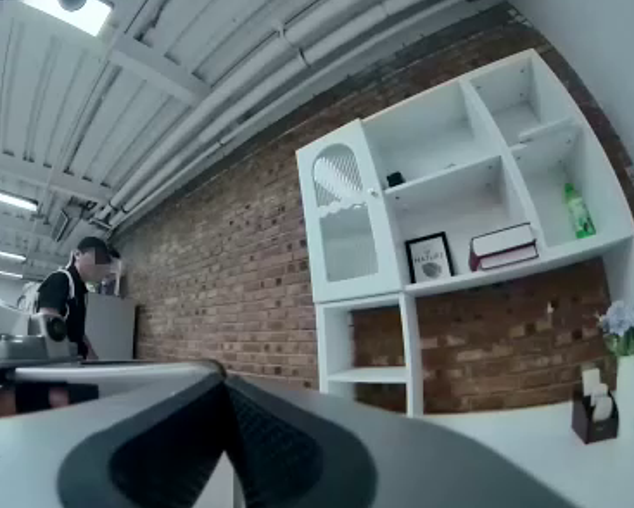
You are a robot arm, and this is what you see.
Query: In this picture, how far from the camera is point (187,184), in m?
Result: Around 2.13 metres
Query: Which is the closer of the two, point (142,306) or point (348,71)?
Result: Point (348,71)
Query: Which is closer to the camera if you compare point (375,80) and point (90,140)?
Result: Point (375,80)
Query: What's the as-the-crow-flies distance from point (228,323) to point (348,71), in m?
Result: Around 1.70 metres
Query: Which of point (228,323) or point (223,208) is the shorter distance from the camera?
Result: Point (228,323)
